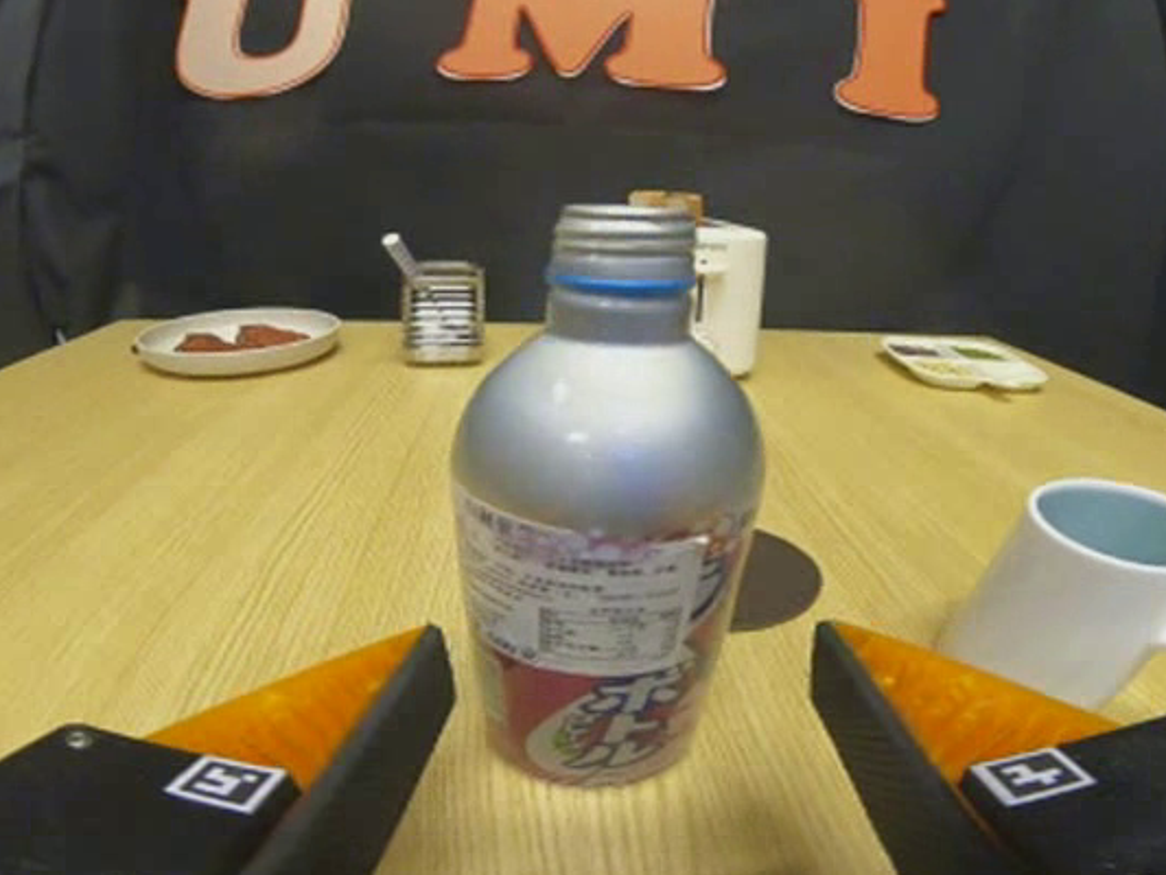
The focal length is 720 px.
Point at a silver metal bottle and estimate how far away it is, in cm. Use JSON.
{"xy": [607, 506], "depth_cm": 12.9}
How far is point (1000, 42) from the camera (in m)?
0.677
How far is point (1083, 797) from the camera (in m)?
0.061
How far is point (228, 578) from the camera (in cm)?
26.7
